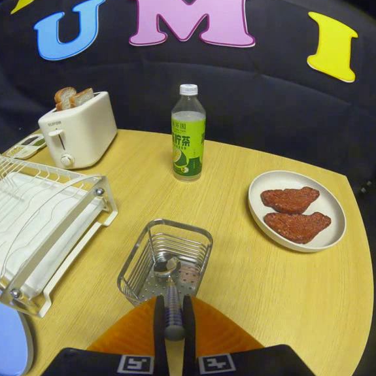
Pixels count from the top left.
pixel (169, 135) depth (from camera) = 61 cm
the dish rack at (27, 230) depth (from camera) = 32 cm
pixel (105, 299) depth (from camera) = 24 cm
the table at (275, 283) depth (from camera) = 27 cm
pixel (329, 162) depth (from camera) = 62 cm
pixel (307, 140) depth (from camera) = 60 cm
